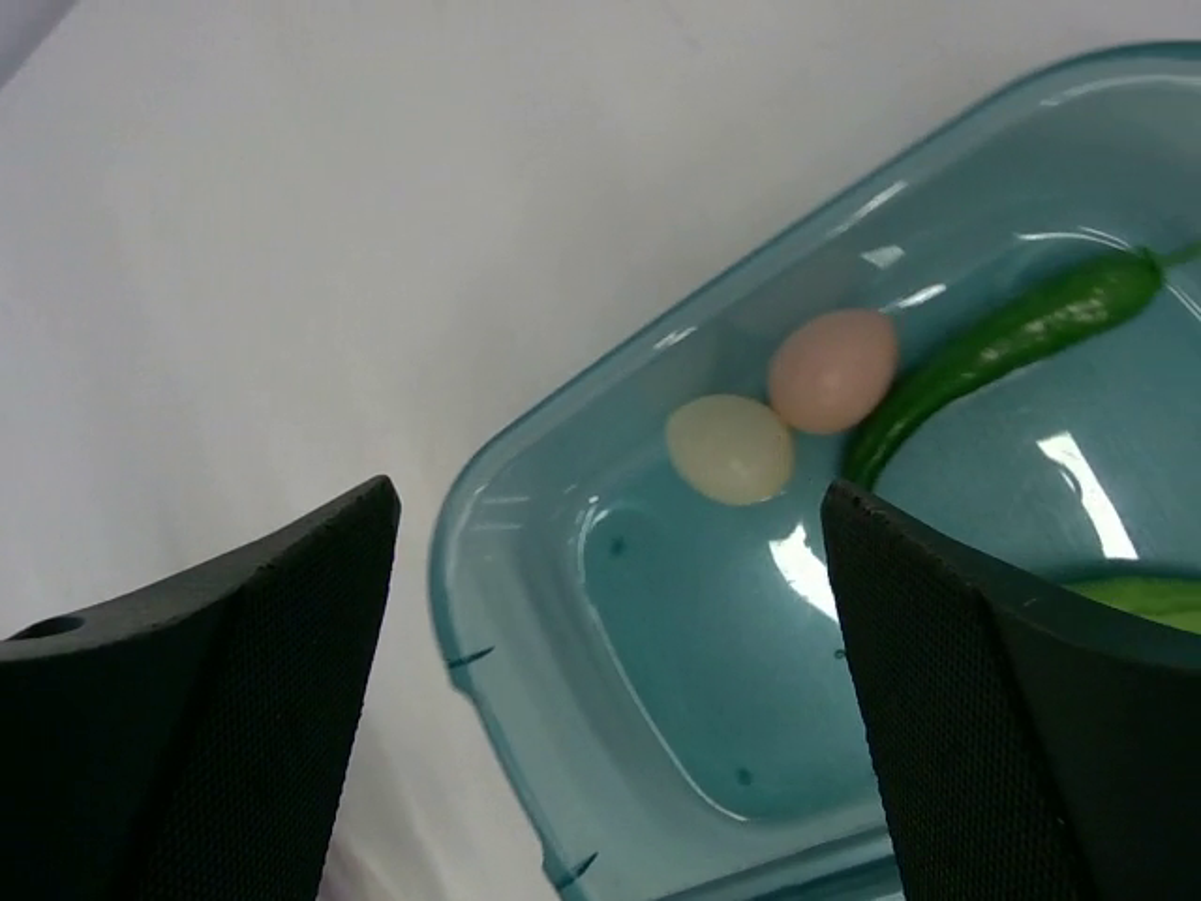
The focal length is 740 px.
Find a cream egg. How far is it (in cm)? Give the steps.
Location: (732, 447)
Endpoints: (668, 450), (794, 450)
Apparent size = 794 − 668 = 126 px
Physical size ≈ 5.4 cm
Distance = focal length × physical size / apparent size = 740 × 5.4 / 126 = 31.7 cm
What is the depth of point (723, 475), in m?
0.31
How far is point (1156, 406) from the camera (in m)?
0.29
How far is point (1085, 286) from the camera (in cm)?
27.9
